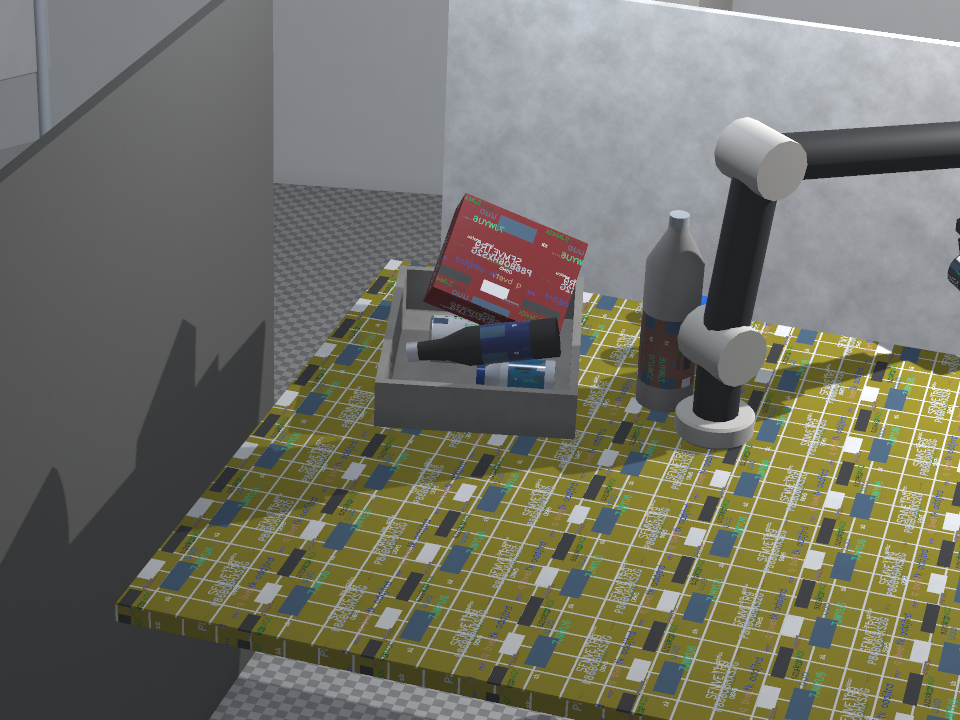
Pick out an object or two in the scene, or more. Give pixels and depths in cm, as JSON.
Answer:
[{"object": "bottle", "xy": [518, 374], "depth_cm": 358.7}]

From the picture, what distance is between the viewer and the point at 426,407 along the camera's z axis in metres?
3.509

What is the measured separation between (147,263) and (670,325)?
2.604 feet

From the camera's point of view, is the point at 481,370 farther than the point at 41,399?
Yes

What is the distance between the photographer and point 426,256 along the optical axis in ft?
19.438

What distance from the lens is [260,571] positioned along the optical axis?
3.173 metres

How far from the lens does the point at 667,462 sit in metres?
3.470

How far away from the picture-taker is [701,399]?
11.502 feet

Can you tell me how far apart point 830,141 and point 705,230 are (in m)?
0.832

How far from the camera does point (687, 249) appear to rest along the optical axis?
3.497m

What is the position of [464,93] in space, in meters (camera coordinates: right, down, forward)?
(-0.028, -0.476, 4.224)

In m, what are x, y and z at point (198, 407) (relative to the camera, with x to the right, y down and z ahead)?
(-0.463, 0.078, 3.889)

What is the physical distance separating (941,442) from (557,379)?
593mm

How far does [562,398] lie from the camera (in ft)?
11.442

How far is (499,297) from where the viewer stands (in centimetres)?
361.8

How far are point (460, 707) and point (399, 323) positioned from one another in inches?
34.23

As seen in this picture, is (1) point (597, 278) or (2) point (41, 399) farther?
(1) point (597, 278)

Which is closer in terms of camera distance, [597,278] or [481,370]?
[481,370]
